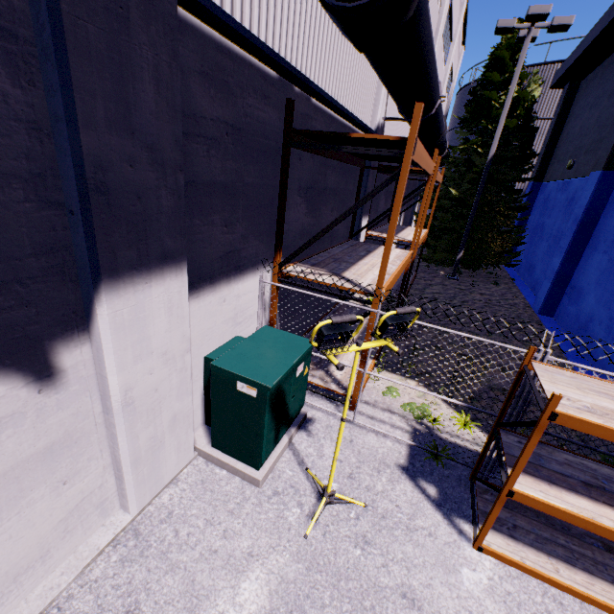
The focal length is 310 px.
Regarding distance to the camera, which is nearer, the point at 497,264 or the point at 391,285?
the point at 391,285

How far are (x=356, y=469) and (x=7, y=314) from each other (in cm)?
433

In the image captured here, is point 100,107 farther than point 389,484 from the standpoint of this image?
No

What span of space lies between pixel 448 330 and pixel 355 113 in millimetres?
5740

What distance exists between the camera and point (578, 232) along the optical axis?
34.2 feet

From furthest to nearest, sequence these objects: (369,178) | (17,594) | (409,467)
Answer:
(369,178)
(409,467)
(17,594)

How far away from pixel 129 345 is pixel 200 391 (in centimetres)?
180

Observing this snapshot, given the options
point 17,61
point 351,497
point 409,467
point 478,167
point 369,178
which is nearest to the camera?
point 17,61

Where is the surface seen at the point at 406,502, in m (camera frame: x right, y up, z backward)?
(1.33, -2.61, -4.10)

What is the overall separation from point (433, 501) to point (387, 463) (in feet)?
2.42

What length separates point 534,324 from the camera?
35.2 ft

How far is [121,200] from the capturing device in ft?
7.89

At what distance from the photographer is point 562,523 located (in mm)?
3986

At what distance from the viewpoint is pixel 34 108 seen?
6.41ft

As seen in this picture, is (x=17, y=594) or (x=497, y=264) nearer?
(x=17, y=594)

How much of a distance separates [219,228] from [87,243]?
1726 mm

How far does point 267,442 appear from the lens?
3.94 m

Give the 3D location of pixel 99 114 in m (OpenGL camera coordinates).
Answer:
(-1.43, 1.32, -2.11)

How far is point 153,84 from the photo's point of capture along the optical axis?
2.40 metres

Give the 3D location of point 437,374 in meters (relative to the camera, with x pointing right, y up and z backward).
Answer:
(3.01, -1.56, -7.07)

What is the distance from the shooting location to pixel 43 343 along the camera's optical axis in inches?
92.9

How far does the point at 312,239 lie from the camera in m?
4.95

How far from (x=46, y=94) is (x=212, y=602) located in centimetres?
437
